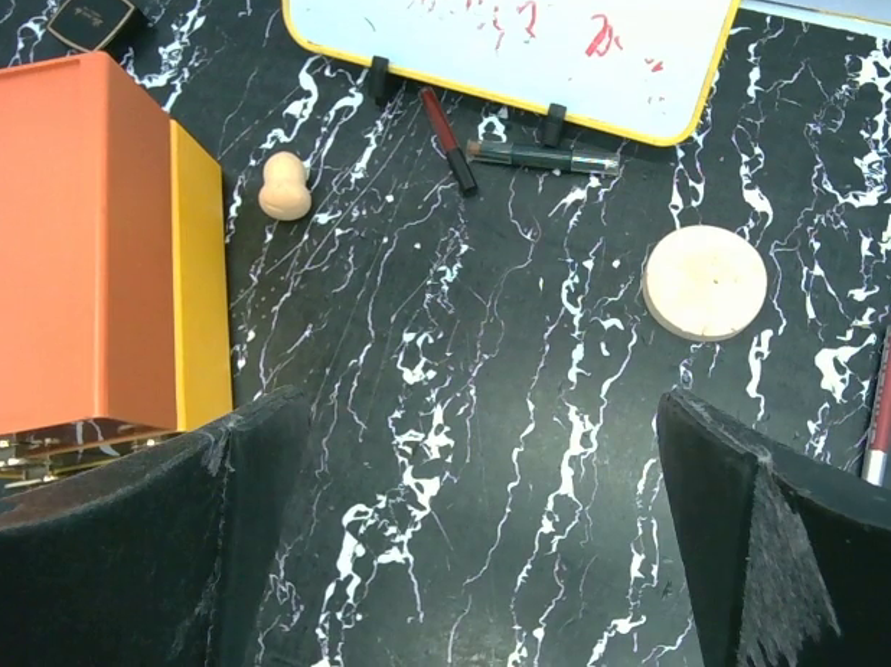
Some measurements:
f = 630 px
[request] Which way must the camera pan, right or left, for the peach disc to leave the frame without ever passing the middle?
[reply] left
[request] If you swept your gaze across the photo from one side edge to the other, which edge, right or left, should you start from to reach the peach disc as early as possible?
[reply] right
